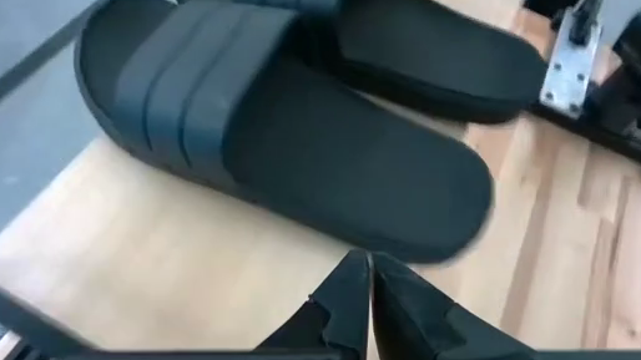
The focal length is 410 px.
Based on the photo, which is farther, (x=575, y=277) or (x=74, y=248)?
(x=575, y=277)

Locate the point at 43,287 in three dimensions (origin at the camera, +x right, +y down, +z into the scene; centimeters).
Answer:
(-13.5, 5.2, 19.6)

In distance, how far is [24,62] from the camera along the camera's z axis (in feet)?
4.727

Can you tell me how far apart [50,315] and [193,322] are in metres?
0.066

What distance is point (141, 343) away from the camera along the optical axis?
188mm

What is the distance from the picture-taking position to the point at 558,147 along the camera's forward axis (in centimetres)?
45.7

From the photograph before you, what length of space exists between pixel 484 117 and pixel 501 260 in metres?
0.187

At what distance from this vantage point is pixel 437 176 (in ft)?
0.703

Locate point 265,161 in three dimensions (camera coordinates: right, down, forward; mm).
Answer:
(-29, -10, 211)

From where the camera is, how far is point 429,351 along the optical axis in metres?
0.058

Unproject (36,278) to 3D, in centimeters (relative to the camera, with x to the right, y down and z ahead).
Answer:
(-13.9, 4.8, 19.8)

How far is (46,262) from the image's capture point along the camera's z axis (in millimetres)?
202

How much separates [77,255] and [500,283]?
34.2 centimetres

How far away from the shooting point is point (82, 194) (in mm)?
222

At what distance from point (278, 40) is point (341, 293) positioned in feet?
0.501

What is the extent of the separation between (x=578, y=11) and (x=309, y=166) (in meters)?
0.514

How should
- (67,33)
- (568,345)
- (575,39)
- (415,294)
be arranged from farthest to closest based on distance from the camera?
(67,33)
(575,39)
(568,345)
(415,294)

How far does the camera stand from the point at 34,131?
51.44 inches

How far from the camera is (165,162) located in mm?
217

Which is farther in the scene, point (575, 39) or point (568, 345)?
point (575, 39)

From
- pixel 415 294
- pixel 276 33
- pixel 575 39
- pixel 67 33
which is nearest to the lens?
pixel 415 294

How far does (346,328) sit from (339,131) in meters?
0.171

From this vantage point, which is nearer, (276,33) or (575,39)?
(276,33)
